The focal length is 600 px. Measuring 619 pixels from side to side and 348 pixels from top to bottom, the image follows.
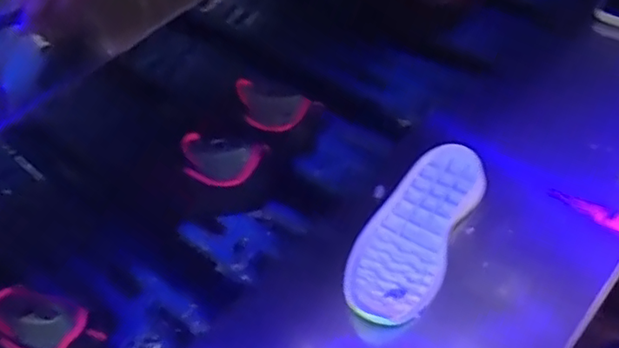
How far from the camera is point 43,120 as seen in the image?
78.9 cm

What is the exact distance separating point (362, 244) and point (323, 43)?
41.4 centimetres

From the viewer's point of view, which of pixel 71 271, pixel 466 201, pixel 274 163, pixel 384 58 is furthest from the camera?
pixel 384 58

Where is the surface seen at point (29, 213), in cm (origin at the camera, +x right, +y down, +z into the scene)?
(-33.2, 4.7, 70.9)

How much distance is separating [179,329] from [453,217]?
0.285 m

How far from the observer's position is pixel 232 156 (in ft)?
2.013

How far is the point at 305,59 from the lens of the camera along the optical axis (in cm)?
85.3

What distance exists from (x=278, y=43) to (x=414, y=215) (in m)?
0.404

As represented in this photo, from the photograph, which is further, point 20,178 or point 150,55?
point 150,55

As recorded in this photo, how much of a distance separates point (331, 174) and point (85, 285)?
287 millimetres

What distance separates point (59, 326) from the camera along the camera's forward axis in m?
0.503

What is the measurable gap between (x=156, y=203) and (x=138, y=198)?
0.022m

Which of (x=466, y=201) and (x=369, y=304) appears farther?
(x=466, y=201)

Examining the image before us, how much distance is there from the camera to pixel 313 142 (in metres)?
0.721

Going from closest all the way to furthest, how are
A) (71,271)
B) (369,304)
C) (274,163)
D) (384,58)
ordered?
(369,304), (71,271), (274,163), (384,58)

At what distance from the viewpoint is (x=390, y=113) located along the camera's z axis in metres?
0.754

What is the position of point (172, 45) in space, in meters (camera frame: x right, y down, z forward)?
(-0.198, -0.186, 0.865)

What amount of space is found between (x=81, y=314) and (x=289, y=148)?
0.990 ft

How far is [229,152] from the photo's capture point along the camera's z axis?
2.014 feet

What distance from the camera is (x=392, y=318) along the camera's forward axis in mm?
502

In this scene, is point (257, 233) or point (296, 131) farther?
point (296, 131)

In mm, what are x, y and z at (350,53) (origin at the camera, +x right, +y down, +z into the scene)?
(59, -173, 856)

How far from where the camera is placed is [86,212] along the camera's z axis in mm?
713
